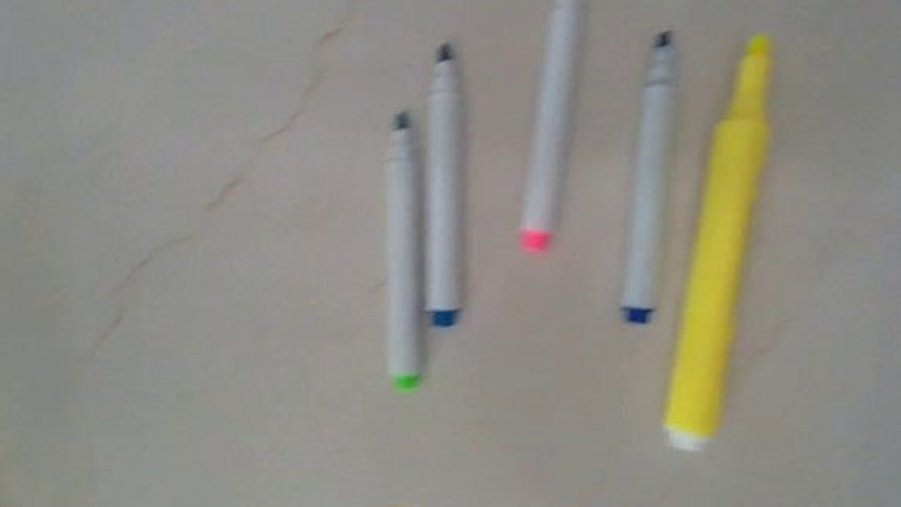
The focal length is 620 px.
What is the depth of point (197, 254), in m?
0.212
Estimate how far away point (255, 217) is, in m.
0.208
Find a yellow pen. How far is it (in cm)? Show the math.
Location: (719, 246)
Edges: (686, 448), (757, 37)
Apparent size = √((757 - 686)² + (448 - 37)²) = 417 px
True size ≈ 12.5 cm
Depth = focal length × true size / apparent size = 620 × 12.5 / 417 = 18.6 cm
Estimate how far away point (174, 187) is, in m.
0.211
